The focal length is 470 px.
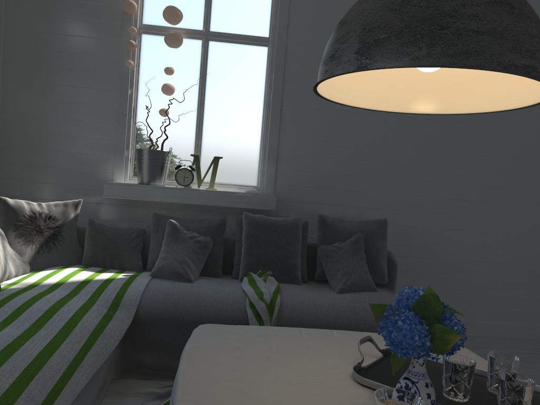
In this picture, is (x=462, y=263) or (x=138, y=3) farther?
(x=462, y=263)

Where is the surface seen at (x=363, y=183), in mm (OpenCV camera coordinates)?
(888, -260, 4460)

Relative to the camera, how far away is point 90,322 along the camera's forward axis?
2652mm

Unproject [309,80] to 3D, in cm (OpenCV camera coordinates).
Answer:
(37, -122, 436)

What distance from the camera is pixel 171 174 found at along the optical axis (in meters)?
4.39

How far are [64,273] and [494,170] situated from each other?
3947mm

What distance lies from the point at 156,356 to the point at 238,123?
2293 mm

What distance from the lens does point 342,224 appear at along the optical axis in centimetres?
405

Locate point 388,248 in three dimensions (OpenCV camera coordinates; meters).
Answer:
(1.14, 0.36, 4.52)

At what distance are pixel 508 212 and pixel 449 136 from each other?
0.97 m

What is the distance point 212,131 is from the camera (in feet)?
14.4

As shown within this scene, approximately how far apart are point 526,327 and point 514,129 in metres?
1.96

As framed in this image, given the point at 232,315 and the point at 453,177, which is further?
the point at 453,177

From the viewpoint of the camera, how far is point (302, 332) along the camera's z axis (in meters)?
1.99

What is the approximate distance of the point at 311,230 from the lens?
4.45 m

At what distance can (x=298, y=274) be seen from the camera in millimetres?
3744

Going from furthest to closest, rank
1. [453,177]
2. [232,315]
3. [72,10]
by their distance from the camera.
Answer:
[453,177] > [72,10] > [232,315]

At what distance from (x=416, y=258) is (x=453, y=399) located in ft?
10.8

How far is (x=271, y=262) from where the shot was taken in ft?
12.3

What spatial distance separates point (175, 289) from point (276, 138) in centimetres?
178

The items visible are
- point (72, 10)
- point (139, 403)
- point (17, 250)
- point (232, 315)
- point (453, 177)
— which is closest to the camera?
point (139, 403)

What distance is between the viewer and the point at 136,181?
14.2 ft
